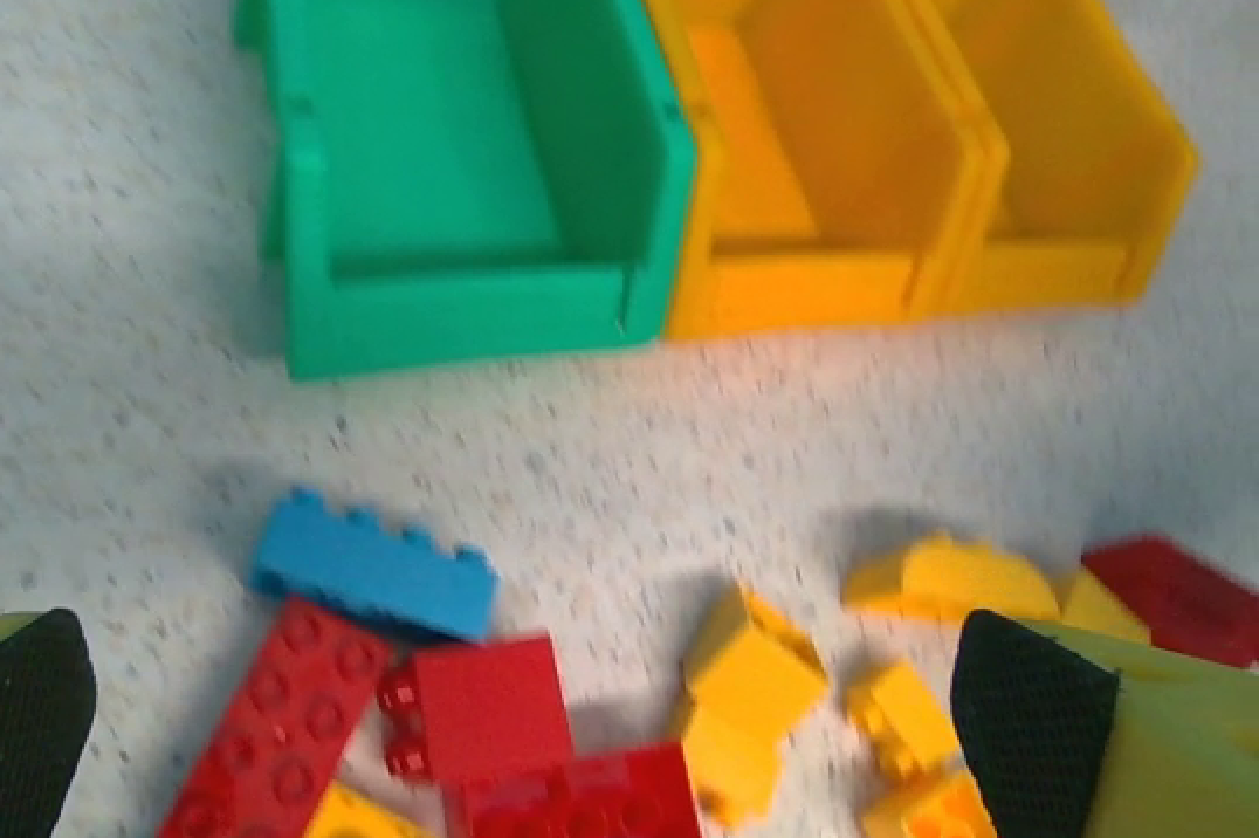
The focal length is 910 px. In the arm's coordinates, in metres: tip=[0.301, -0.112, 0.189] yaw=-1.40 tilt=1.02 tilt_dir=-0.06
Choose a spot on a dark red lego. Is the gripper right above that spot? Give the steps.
Dark red lego: pixel (246, 799)
Going straight down, the gripper lands at: (306, 759)
Error right in the image ≈ -0.013 m
Error up in the image ≈ -0.010 m
Image right, in the arm's axes = (cos(yaw), sin(yaw)) = (cos(-1.40), sin(-1.40)) = (0.170, -0.985)
Image up, in the arm's axes = (-sin(yaw), cos(yaw)) = (0.985, 0.170)
Move = error right × image right + error up × image up = -0.013 × (0.170, -0.985) + (-0.010) × (0.985, 0.170) = (-0.012, 0.011) m
Goal = tip + move = (0.301, -0.112) + (-0.012, 0.011) = (0.289, -0.101) m
Distance to move = √((-0.012)² + 0.011²) = 0.016 m
Lined up (within 0.02 m)? 0.016 < 0.02, so yes
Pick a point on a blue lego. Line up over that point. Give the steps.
Blue lego: pixel (394, 581)
Going straight down, the gripper lands at: (306, 759)
Error right in the image ≈ 0.016 m
Error up in the image ≈ 0.042 m
Image right, in the arm's axes = (cos(yaw), sin(yaw)) = (cos(-1.40), sin(-1.40)) = (0.170, -0.985)
Image up, in the arm's axes = (-sin(yaw), cos(yaw)) = (0.985, 0.170)
Move = error right × image right + error up × image up = 0.016 × (0.170, -0.985) + 0.042 × (0.985, 0.170) = (0.044, -0.009) m
Goal = tip + move = (0.301, -0.112) + (0.044, -0.009) = (0.345, -0.121) m
Distance to move = √(0.044² + (-0.009)²) = 0.045 m
Already lined up (within 0.02 m)? 0.045 ≥ 0.02, so no
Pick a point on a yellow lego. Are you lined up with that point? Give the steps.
Yellow lego: pixel (892, 705)
Going straight down, the gripper lands at: (306, 759)
Error right in the image ≈ 0.182 m
Error up in the image ≈ 0.019 m
Image right, in the arm's axes = (cos(yaw), sin(yaw)) = (cos(-1.40), sin(-1.40)) = (0.170, -0.985)
Image up, in the arm's axes = (-sin(yaw), cos(yaw)) = (0.985, 0.170)
Move = error right × image right + error up × image up = 0.182 × (0.170, -0.985) + 0.019 × (0.985, 0.170) = (0.050, -0.176) m
Goal = tip + move = (0.301, -0.112) + (0.050, -0.176) = (0.351, -0.288) m
Distance to move = √(0.050² + (-0.176)²) = 0.183 m
Lined up (within 0.02 m)? 0.183 ≥ 0.02, so no
